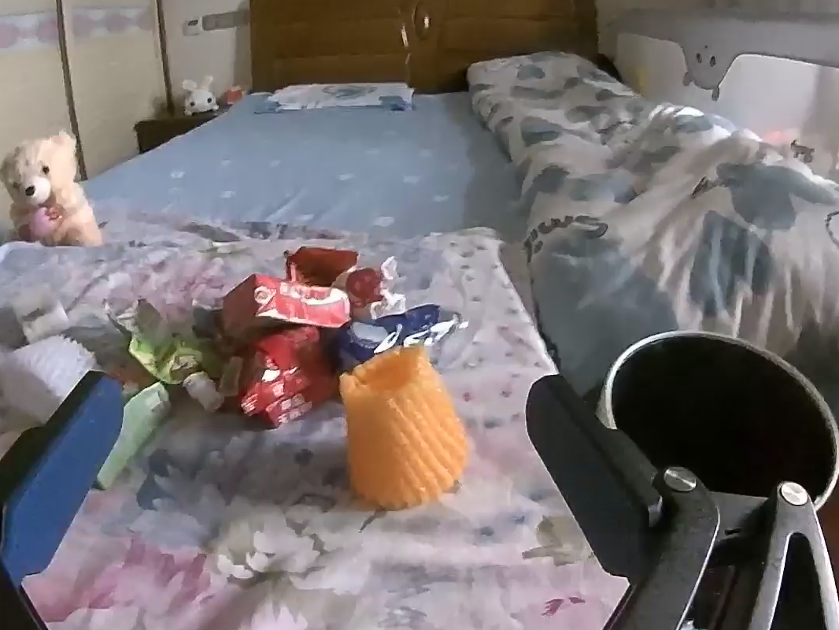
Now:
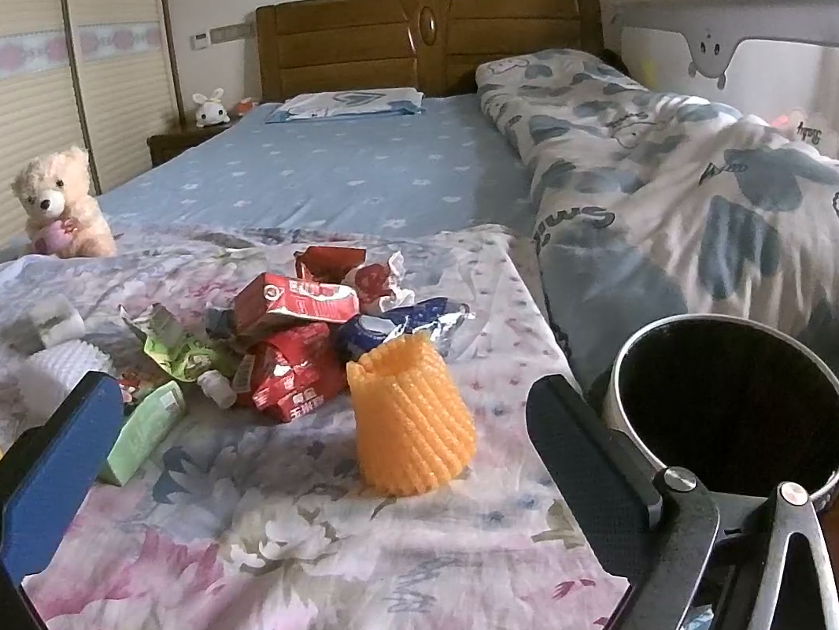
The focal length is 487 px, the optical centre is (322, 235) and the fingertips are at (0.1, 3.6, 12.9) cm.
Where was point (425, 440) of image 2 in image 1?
[418, 455]
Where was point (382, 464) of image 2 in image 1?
[373, 476]
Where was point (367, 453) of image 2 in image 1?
[357, 465]
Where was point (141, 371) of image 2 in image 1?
[125, 370]
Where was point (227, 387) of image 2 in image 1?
[213, 389]
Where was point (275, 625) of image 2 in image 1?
out of view
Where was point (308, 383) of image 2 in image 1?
[297, 389]
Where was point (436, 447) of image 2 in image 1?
[428, 462]
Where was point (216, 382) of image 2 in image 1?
[202, 384]
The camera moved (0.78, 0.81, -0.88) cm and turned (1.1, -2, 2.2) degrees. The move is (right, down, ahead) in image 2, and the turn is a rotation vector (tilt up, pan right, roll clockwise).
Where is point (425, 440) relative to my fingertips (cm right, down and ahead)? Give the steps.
Match in image 1: (418, 455)
Lens distortion: too large to triangulate
Depth by eye ~ 22.4 cm
Right of the camera ~ 5.2 cm
Down from the camera ~ 10.2 cm
From the fingertips = (right, down, depth) - fingertips = (5.2, 10.2, 22.4) - (0.1, 3.6, 12.9) = (5.1, 6.6, 9.5) cm
Between the fingers? no
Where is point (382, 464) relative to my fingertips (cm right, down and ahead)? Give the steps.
Match in image 1: (373, 476)
Lens distortion: too large to triangulate
Depth by eye ~ 23.2 cm
Right of the camera ~ 3.1 cm
Down from the camera ~ 11.9 cm
From the fingertips = (right, down, depth) - fingertips = (3.1, 11.9, 23.2) - (0.1, 3.6, 12.9) = (3.0, 8.3, 10.3) cm
Between the fingers? no
